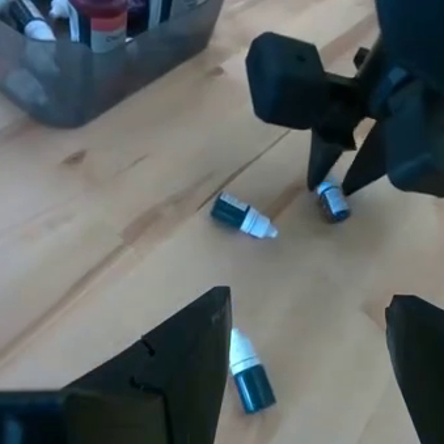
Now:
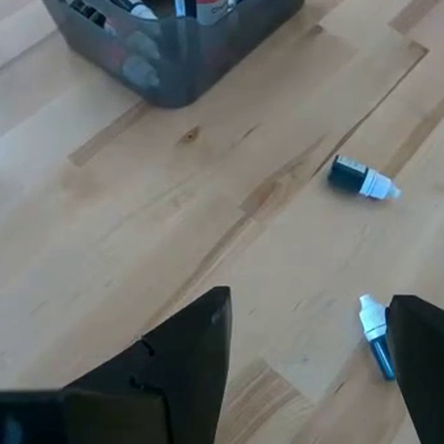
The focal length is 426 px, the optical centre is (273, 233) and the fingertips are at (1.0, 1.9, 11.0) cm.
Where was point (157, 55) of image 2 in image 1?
[54, 71]
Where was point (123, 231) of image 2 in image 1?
out of view
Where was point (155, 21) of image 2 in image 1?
[48, 41]
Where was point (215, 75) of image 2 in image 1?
[108, 101]
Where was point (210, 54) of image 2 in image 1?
[103, 81]
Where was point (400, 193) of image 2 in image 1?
[277, 233]
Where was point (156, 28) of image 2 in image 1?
[51, 46]
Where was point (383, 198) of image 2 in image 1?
[261, 237]
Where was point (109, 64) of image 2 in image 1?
out of view
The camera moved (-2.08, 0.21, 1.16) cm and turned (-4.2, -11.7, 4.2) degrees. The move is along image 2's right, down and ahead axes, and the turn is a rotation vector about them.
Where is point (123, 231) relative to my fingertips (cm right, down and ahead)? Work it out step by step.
Same point in image 1: out of view, so can't triangulate
Estimated depth: about 26.0 cm
Right of the camera = (x - centre x) * depth / focal length = (123 - 273) * 26.0 / 426 = -9.2 cm
Down from the camera = (y - centre y) * depth / focal length = (231 - 233) * 26.0 / 426 = -0.1 cm
From the fingertips = (right, down, depth) - fingertips = (-9.2, -0.1, 26.0) - (1.0, 1.9, 11.0) = (-10.2, -2.0, 15.0) cm
Between the fingers? no
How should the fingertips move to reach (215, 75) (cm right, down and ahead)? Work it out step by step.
Same point in image 1: (108, 101)
Lens distortion: small
Corrected for the turn = (108, 101) rotated by (4.2, 11.7, -4.2) degrees = (189, 84)
Disparity in x = 189 - 215 = -26 px
Pixels from centre = 189 - 273 = -84 px
Depth = (focal length * move right - pixels from centre * move ahead) / disparity = (426 * (-2.08) - (-84) * 1.16) / (-26) = (-886.08 - (-97.44)) / (-26) = -788.64 / (-26) = 30.3 cm
Right of the camera = (x - centre x) * depth / focal length = (215 - 273) * 30.3 / 426 = -4.1 cm
Down from the camera = (y - centre y) * depth / focal length = (75 - 233) * 30.3 / 426 = -11.2 cm
From the fingertips = (right, down, depth) - fingertips = (-4.1, -11.2, 30.3) - (1.0, 1.9, 11.0) = (-5.1, -13.1, 19.3) cm
Between the fingers? no
